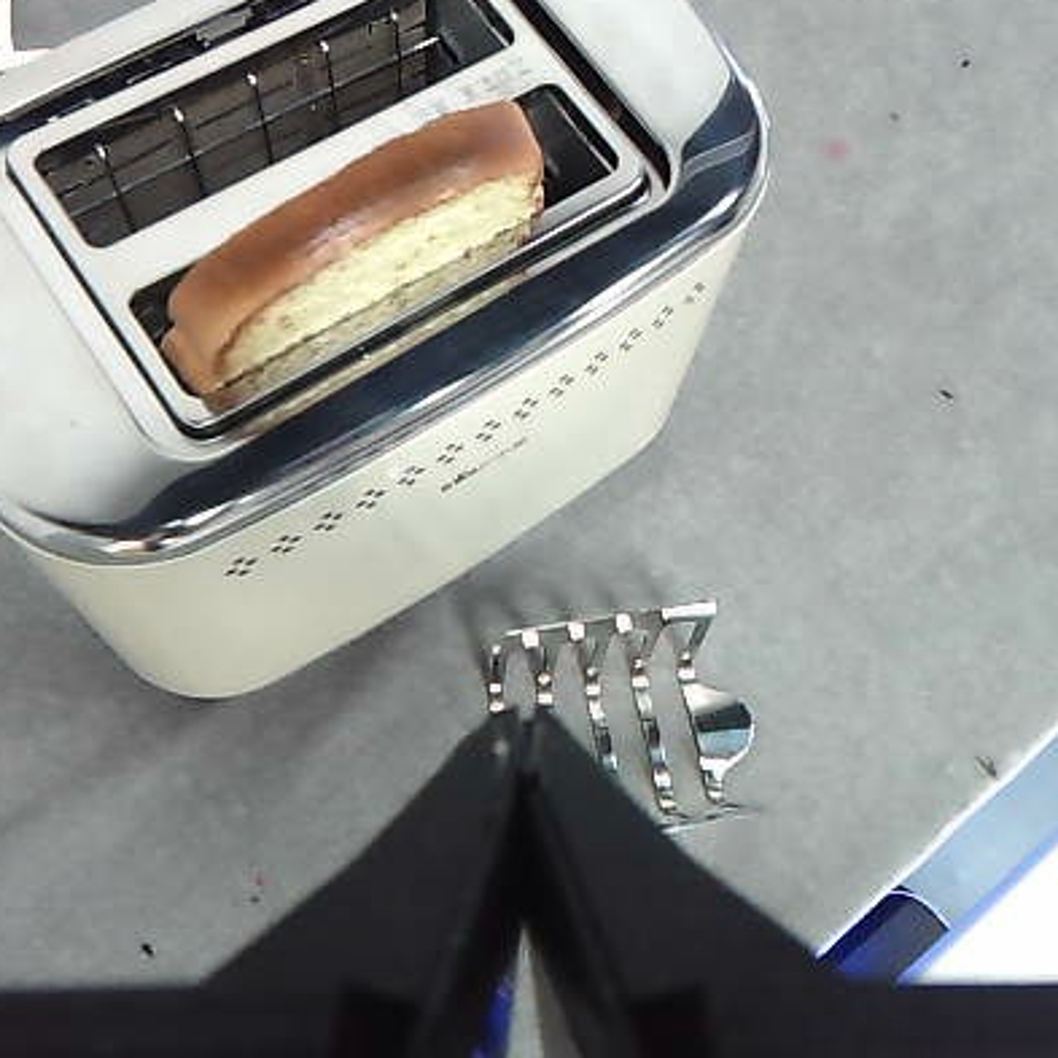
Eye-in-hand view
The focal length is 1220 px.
If this image were split down the middle into two tiles, which tile would lack the toaster, right or left? Right
Poking the toaster so it moves toward the image's vertical centre line: left or right side? Left
